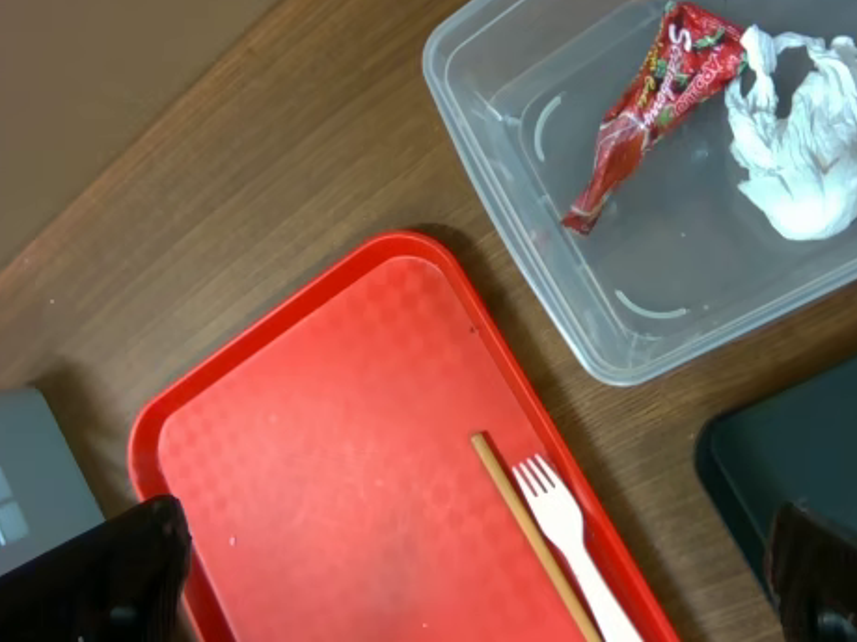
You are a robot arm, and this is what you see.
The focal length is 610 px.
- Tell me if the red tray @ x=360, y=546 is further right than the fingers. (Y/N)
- N
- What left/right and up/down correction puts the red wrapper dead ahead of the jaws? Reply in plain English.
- That's 4.5 in right and 2.1 in up.
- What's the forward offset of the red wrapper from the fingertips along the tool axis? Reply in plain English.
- I'd say 10.9 in.
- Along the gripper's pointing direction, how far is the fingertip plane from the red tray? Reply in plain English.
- Around 8.8 in to go.
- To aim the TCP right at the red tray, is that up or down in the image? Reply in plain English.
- Down in the wrist-cam view.
